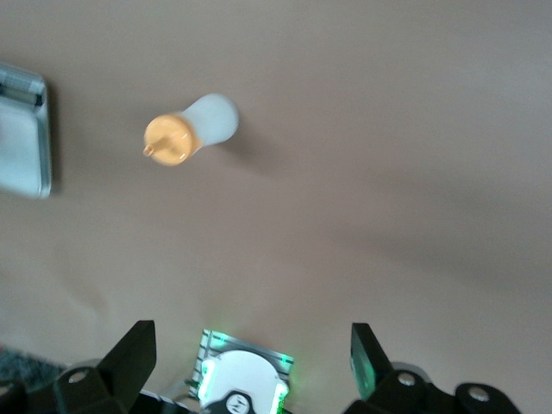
[INFO] lateral and vertical fingertip move to the bottle seen at [175, 135] (centimeters): left: 9.6 and up: 11.4
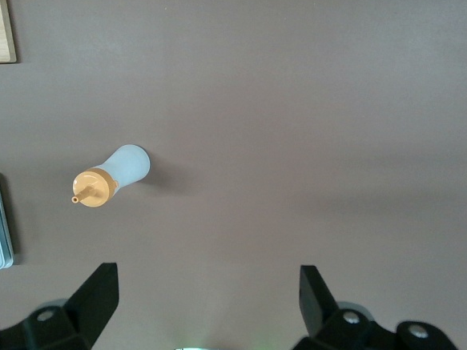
[INFO] lateral and vertical fingertip move to the bottle seen at [127, 166] (centimeters): left: 15.4 and up: 0.9
